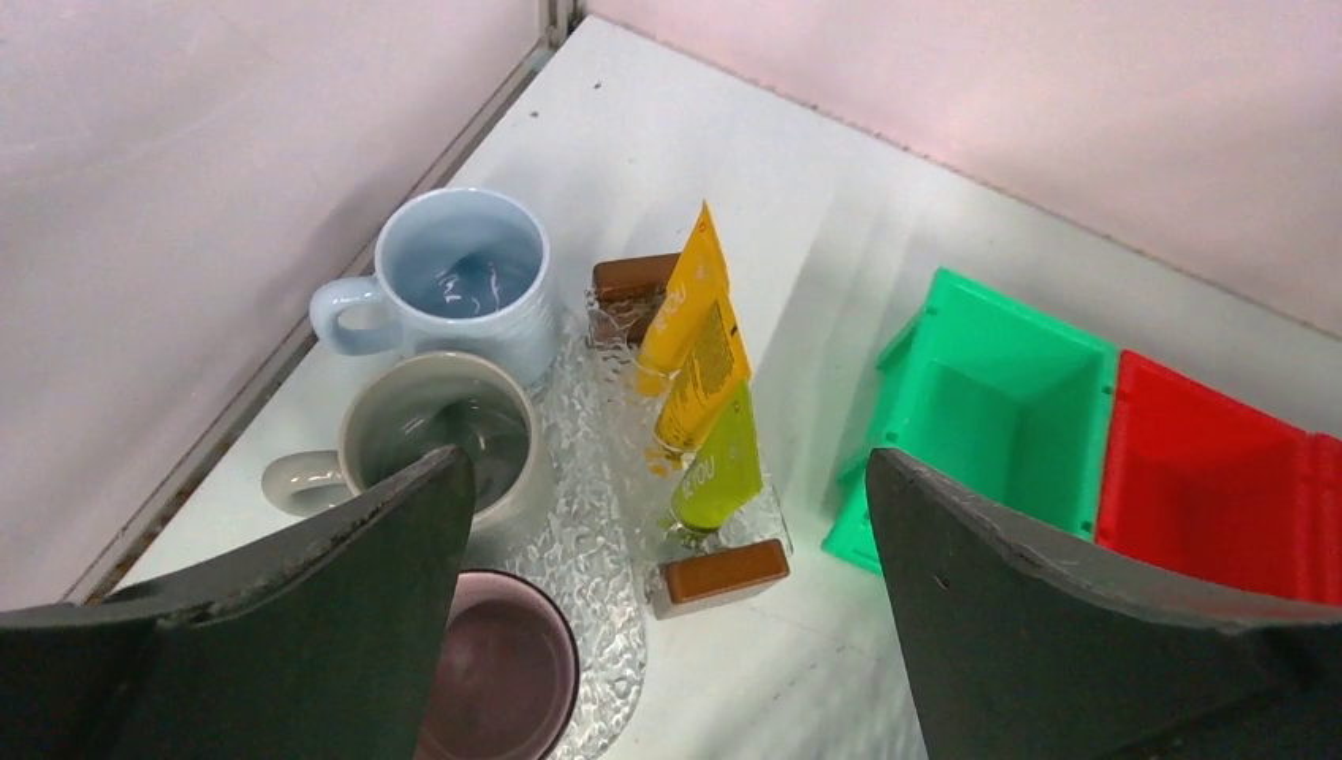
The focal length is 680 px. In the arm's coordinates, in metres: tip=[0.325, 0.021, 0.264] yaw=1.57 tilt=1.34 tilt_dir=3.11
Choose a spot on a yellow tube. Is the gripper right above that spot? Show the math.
Yellow tube: pixel (697, 284)
Going straight down, the gripper lands at: (615, 622)
Error right in the image ≈ 0.026 m
Error up in the image ≈ 0.134 m
Image right, in the arm's axes = (cos(yaw), sin(yaw)) = (cos(1.57), sin(1.57)) = (0.001, 1.000)
Image up, in the arm's axes = (-sin(yaw), cos(yaw)) = (-1.000, 0.001)
Move = error right · image right + error up · image up = 0.026 · (0.001, 1.000) + 0.134 · (-1.000, 0.001) = (-0.134, 0.026) m
Goal = tip + move = (0.325, 0.021) + (-0.134, 0.026) = (0.191, 0.047) m
Length of the move = √((-0.134)² + 0.026²) = 0.136 m
Lined up (within 0.02 m)? 0.136 ≥ 0.02, so no
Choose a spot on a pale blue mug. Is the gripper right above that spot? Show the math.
Pale blue mug: pixel (459, 284)
Going straight down, the gripper lands at: (615, 622)
Error right in the image ≈ -0.109 m
Error up in the image ≈ 0.202 m
Image right, in the arm's axes = (cos(yaw), sin(yaw)) = (cos(1.57), sin(1.57)) = (0.001, 1.000)
Image up, in the arm's axes = (-sin(yaw), cos(yaw)) = (-1.000, 0.001)
Move = error right · image right + error up · image up = -0.109 · (0.001, 1.000) + 0.202 · (-1.000, 0.001) = (-0.202, -0.109) m
Goal = tip + move = (0.325, 0.021) + (-0.202, -0.109) = (0.123, -0.088) m
Length of the move = √((-0.202)² + (-0.109)²) = 0.230 m
Lined up (within 0.02 m)? 0.230 ≥ 0.02, so no
